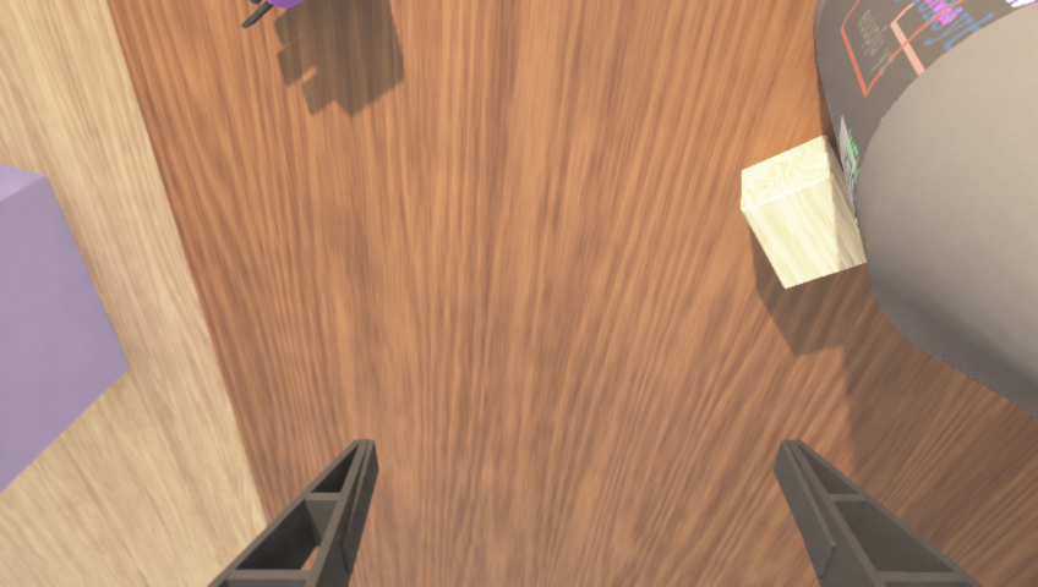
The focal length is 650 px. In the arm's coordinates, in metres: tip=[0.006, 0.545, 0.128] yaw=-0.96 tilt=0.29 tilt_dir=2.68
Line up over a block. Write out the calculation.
Block: at (802, 213)
Where the gripper would land: (648, 162)
Offset right in the picture: about 0.048 m
Offset up in the picture: about 0.003 m
Picture right, in the arm's axes = (cos(yaw), sin(yaw)) = (cos(-0.96), sin(-0.96)) = (0.574, -0.819)
Picture up, in the arm's axes = (-sin(yaw), cos(yaw)) = (0.819, 0.574)
Move = offset right * picture right + offset up * picture up = 0.048 * (0.574, -0.819) + 0.003 * (0.819, 0.574) = (0.030, -0.038) m
New position = tip + move = (0.006, 0.545) + (0.030, -0.038) = (0.036, 0.507) m
Length of the move = sqrt(0.030^2 + (-0.038)^2) = 0.048 m
Lined up before moving (within 0.02 m)? 0.048 >= 0.02, so no
